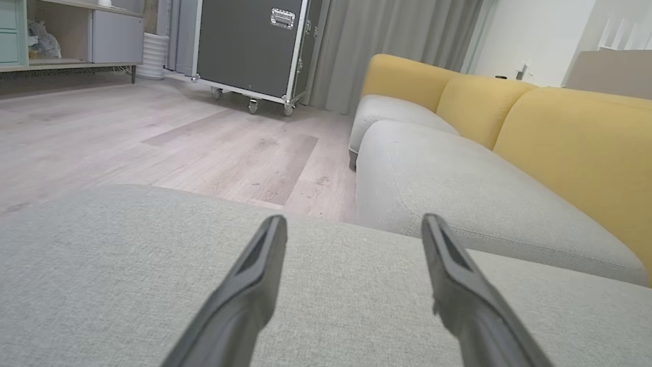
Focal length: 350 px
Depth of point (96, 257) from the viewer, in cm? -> 28.4 cm
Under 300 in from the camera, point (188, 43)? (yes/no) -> yes
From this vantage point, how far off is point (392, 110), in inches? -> 76.4 in
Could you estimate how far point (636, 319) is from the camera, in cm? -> 33.7 cm
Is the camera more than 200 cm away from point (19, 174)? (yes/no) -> no
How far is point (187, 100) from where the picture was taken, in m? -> 2.574 m
